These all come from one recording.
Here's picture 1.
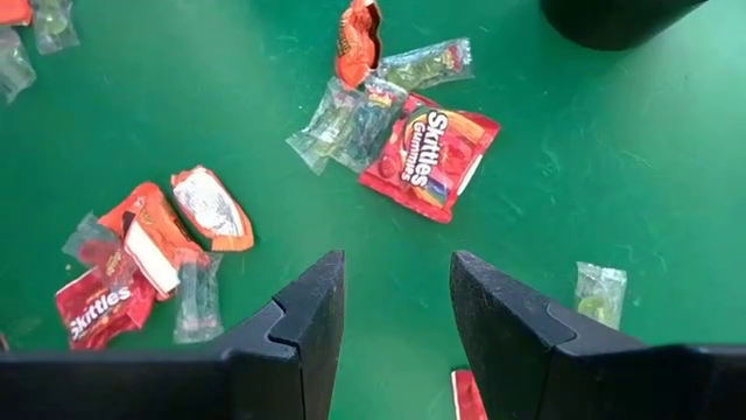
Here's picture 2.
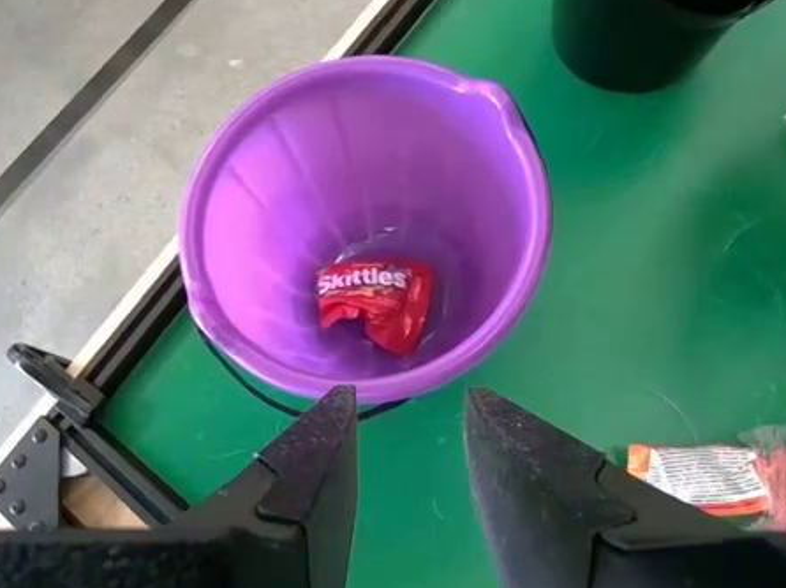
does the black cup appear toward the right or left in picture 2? right
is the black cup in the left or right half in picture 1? right
